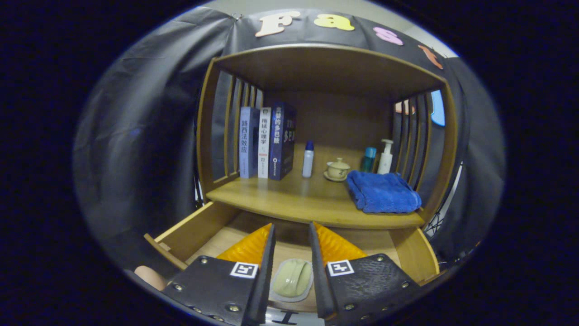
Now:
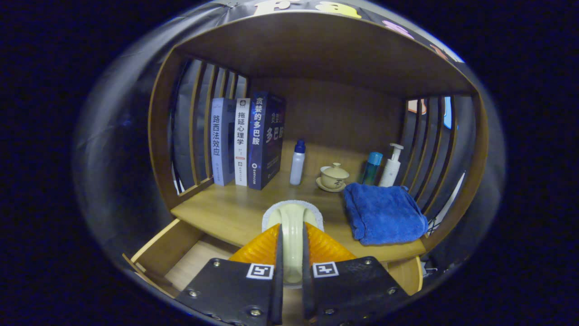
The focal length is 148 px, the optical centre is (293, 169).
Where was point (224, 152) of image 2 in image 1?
[250, 150]
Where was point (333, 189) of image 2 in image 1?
[338, 179]
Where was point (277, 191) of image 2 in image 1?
[292, 182]
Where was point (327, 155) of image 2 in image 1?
[331, 154]
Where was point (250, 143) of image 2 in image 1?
[272, 142]
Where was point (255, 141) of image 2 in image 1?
[276, 140]
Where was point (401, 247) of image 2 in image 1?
[400, 218]
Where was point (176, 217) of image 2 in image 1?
[210, 200]
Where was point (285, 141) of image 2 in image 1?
[296, 144]
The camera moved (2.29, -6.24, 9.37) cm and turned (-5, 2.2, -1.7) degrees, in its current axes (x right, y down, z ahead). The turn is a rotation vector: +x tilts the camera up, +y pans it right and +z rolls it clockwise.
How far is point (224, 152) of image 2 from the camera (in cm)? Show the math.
Same point in image 1: (250, 150)
Lens distortion: too large to triangulate
Depth ≈ 33.7 cm
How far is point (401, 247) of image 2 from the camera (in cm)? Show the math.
Same point in image 1: (400, 218)
Lens distortion: too large to triangulate
Depth ≈ 18.6 cm
